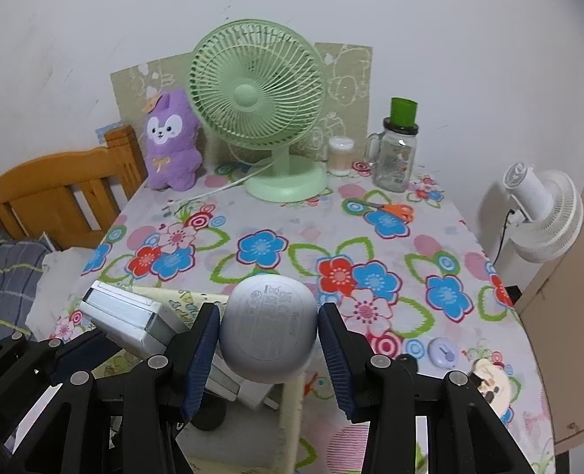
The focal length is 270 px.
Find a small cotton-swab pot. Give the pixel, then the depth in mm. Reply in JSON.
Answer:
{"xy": [341, 155], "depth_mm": 544}

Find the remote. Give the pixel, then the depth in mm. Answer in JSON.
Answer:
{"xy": [127, 315], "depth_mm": 85}

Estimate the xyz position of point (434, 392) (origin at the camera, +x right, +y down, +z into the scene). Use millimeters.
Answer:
(47, 49, 67)

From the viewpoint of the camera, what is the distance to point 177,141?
1.611 ft

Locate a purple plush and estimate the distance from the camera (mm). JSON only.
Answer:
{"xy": [173, 140], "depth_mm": 487}

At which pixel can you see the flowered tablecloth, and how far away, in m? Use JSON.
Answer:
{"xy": [262, 223], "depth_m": 0.454}

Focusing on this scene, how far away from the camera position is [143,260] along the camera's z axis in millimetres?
389

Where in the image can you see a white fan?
(547, 214)

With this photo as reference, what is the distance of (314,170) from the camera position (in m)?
0.550

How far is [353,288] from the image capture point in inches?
13.70

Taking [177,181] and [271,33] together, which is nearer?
[271,33]

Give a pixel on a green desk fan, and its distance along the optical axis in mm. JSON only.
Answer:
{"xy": [258, 100], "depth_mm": 336}

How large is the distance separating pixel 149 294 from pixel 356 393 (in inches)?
8.66

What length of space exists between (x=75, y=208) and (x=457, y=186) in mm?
1179

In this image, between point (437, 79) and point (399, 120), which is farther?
point (437, 79)

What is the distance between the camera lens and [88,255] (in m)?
0.486

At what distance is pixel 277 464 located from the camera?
0.125 metres

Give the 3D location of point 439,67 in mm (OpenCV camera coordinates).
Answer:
(352, -391, 466)

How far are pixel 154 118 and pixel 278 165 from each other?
291mm

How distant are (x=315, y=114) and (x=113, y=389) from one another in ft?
1.303

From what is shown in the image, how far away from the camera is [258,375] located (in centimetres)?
10.4

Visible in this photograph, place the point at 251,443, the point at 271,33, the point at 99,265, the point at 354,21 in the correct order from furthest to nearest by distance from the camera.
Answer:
the point at 354,21
the point at 99,265
the point at 271,33
the point at 251,443

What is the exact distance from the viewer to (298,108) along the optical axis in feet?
1.142
